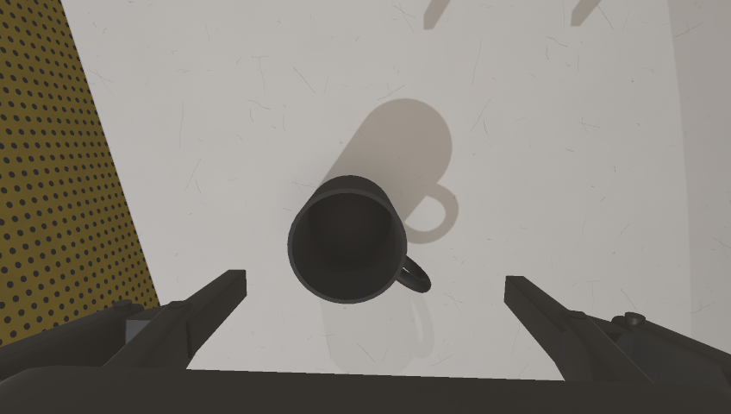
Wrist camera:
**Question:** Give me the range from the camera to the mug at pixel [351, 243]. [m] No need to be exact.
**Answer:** About 0.34 m from the camera.

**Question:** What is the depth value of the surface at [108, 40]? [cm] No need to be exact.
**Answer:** Approximately 31 cm.

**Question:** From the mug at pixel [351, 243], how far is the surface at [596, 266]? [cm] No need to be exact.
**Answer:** About 23 cm.

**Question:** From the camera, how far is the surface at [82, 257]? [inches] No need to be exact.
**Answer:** I'd say 26 in.

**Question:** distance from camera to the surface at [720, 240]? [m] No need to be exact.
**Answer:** The depth is 0.35 m.

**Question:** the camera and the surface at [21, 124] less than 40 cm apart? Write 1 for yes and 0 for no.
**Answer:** 0

